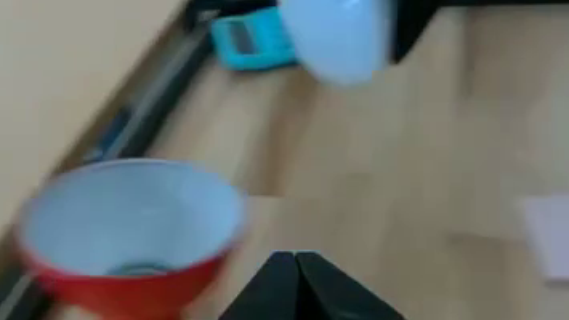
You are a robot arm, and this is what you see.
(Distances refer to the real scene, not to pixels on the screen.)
* **measured distance the point at (460, 58) to the point at (326, 88):** 144 mm
* **the shade @ (132, 218) camera depth:** 309 mm
* **depth at the point at (395, 263):** 382 mm
* **deeper of the point at (45, 4) and the point at (460, 58):** The point at (45, 4)
* **viewer distance to the point at (173, 106):** 570 mm
